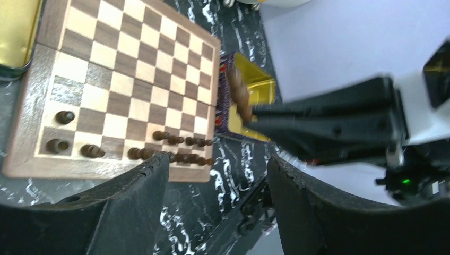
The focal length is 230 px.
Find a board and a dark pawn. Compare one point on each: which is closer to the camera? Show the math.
Board: at (124, 70), depth ≈ 31.7 cm
Dark pawn: at (65, 116), depth ≈ 24.1 cm
Comparison: 24.1 < 31.7
Answer: dark pawn
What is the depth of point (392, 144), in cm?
18.0
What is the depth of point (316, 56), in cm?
64.3
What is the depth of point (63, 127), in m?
0.259
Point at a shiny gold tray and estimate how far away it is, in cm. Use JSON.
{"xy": [19, 10], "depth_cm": 23.4}
